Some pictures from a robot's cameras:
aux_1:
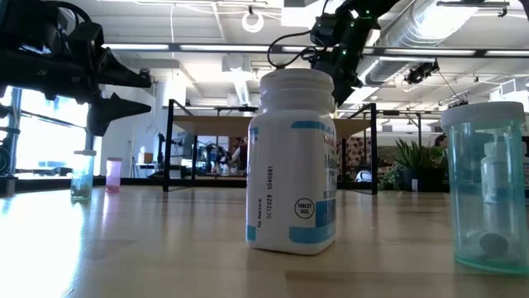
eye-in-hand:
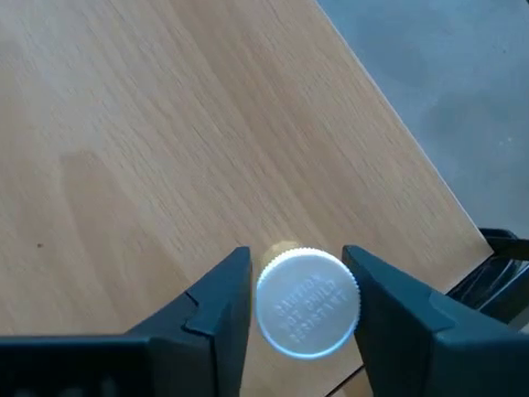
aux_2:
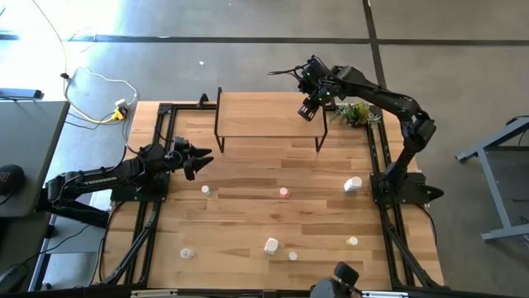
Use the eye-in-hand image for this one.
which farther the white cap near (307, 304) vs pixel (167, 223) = pixel (167, 223)
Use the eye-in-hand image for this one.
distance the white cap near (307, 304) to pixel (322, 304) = 0.4 centimeters
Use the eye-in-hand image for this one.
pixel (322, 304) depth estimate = 8.6 centimeters
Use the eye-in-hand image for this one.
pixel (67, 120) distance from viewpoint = 13.9 centimeters
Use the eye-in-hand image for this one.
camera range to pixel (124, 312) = 13.9 centimeters
